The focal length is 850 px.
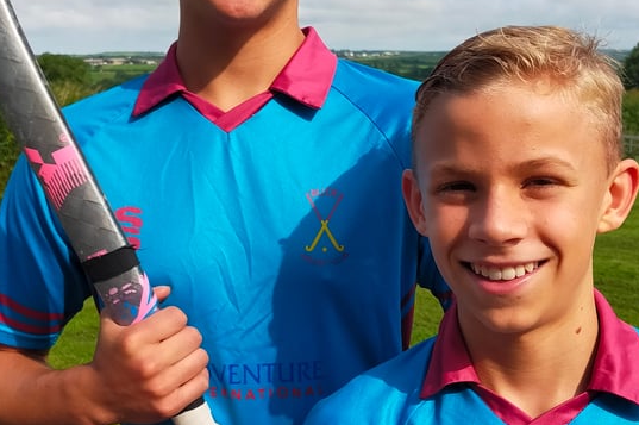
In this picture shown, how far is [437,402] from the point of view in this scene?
1603 millimetres

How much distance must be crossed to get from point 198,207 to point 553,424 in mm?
815

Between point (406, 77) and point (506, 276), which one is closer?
point (506, 276)

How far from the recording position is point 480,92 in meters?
1.58

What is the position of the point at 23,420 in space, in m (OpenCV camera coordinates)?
(-0.62, 0.44, 1.81)

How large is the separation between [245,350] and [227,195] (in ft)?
1.04

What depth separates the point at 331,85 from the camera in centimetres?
189

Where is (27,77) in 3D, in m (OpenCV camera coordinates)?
(-0.58, -0.27, 1.75)

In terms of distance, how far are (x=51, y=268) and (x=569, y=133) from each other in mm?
1087

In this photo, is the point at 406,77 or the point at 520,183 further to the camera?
the point at 406,77

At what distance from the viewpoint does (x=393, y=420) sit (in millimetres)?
1575

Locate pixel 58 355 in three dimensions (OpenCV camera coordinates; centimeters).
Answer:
(-220, 121, 732)

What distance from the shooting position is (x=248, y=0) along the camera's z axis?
5.62 feet

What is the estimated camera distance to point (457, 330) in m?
1.72

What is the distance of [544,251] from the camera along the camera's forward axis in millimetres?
1543

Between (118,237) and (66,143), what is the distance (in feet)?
0.71

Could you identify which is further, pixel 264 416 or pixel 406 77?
pixel 406 77

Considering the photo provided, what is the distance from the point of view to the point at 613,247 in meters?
11.5

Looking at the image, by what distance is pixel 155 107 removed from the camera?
185cm

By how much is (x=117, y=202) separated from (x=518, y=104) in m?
0.84

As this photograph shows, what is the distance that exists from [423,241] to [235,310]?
17.3 inches
